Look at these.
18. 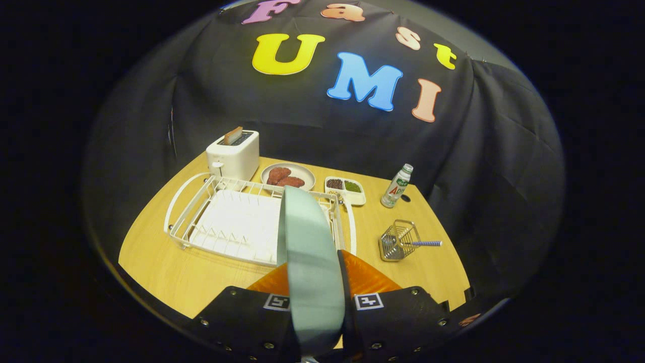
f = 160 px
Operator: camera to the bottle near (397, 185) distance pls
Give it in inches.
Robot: 21.8 inches
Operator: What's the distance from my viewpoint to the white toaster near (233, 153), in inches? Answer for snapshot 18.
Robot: 15.5 inches
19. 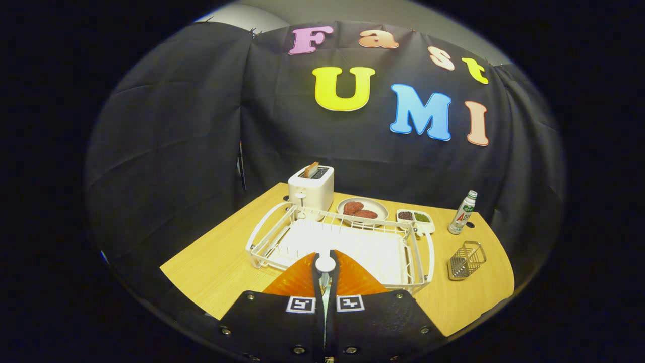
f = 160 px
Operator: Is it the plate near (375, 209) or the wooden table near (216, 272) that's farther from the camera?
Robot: The plate
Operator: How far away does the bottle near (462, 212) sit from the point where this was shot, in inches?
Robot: 17.5 inches
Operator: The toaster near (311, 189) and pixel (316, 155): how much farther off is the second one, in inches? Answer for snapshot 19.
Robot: 13.4 inches
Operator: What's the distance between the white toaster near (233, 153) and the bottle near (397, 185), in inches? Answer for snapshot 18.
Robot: 21.4 inches
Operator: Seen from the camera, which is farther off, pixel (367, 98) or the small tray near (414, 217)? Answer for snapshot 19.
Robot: Pixel (367, 98)
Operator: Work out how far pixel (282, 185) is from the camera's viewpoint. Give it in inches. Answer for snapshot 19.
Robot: 33.4 inches
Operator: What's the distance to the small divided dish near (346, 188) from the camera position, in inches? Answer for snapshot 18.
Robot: 25.7 inches
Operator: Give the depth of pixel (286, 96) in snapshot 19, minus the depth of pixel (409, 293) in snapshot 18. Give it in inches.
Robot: 26.4 inches
